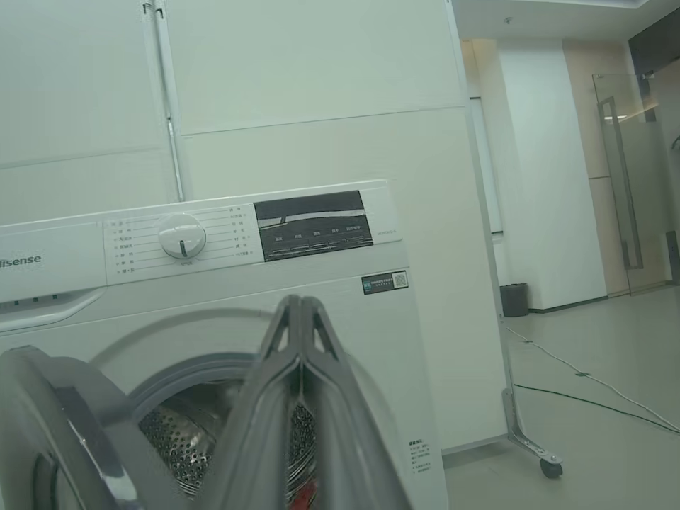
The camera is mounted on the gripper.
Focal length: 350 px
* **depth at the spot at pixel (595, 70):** 362cm
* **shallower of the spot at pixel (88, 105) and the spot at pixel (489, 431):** The spot at pixel (88, 105)
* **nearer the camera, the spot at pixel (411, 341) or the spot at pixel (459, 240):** The spot at pixel (411, 341)
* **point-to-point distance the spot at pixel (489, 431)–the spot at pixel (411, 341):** 91cm
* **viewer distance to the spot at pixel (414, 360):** 48cm
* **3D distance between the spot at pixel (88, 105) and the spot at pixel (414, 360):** 104cm
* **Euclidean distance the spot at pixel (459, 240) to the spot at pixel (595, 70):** 371cm
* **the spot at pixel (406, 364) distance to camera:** 47cm
